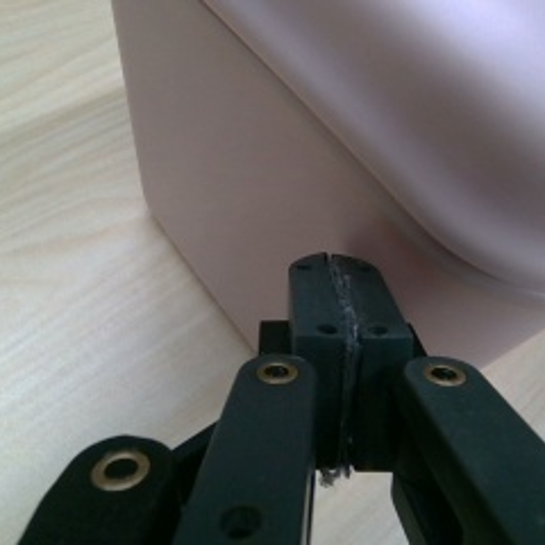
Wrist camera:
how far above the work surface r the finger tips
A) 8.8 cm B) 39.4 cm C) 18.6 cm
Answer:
A
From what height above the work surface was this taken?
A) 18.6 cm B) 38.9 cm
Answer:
A
